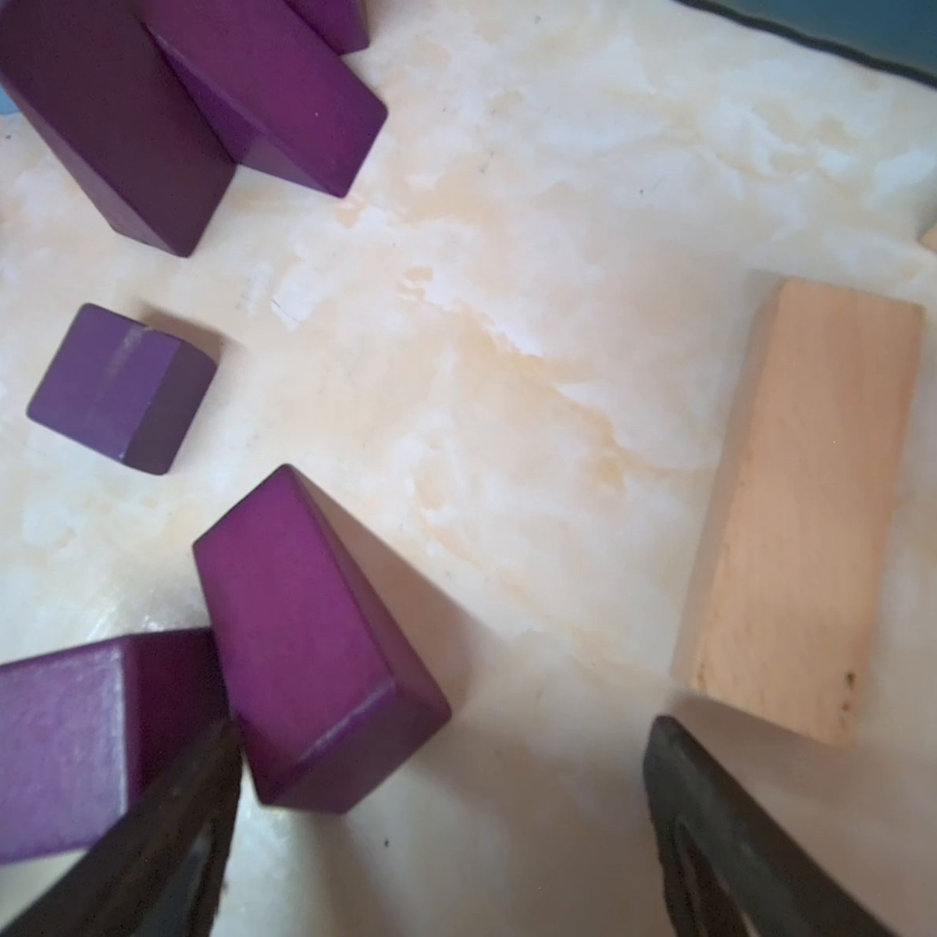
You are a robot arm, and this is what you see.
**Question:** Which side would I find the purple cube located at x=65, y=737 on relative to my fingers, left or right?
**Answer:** Left

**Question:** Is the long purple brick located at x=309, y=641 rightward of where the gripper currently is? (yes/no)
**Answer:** No

